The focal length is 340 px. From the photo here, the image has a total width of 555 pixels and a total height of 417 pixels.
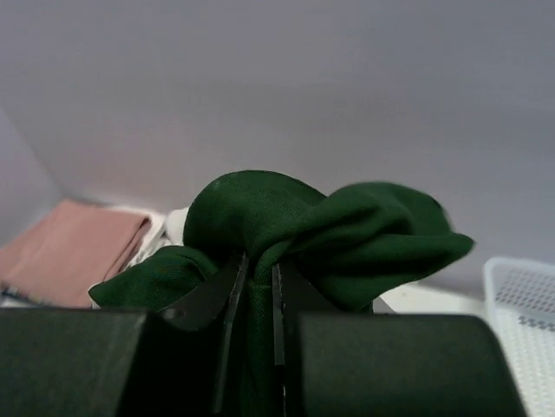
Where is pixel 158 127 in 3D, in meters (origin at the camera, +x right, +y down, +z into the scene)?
(-0.206, -0.149, 0.582)

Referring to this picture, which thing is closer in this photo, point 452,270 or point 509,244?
point 509,244

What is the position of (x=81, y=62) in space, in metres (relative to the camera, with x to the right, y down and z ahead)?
(-0.309, -0.236, 0.527)

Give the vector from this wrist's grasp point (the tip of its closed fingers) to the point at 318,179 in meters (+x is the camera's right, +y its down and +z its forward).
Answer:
(0.075, -0.074, 0.421)

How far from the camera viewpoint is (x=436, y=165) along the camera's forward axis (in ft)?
1.61

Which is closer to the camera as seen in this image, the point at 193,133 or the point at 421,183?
the point at 421,183

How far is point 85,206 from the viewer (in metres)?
0.74

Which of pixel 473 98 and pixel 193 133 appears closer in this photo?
pixel 473 98

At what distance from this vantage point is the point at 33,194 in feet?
2.44

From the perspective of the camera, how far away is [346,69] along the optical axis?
424 mm

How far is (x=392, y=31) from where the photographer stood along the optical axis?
37.8cm

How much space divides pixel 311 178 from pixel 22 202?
0.63m

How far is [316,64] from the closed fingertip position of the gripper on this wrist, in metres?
0.35

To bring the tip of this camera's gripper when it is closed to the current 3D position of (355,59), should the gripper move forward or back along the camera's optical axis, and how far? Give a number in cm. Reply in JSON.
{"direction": "forward", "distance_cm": 26.2}

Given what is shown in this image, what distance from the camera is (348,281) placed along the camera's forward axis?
0.13 meters

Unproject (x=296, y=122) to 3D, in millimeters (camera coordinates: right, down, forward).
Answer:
(27, -135, 500)

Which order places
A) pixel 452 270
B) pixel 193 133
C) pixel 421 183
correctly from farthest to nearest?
pixel 452 270 > pixel 193 133 > pixel 421 183

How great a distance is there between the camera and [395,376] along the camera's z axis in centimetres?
3.0

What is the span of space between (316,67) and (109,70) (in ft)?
1.07

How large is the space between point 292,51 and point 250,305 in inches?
15.59

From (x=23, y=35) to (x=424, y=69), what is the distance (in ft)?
1.93

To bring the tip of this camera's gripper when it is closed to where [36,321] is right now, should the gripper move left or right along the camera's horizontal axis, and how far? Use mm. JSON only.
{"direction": "left", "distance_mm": 18}

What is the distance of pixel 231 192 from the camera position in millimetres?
130

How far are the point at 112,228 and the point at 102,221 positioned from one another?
3.4 cm

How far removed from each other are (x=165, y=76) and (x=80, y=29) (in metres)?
0.13

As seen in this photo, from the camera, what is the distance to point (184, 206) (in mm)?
731

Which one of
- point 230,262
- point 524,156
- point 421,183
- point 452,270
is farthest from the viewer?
point 452,270
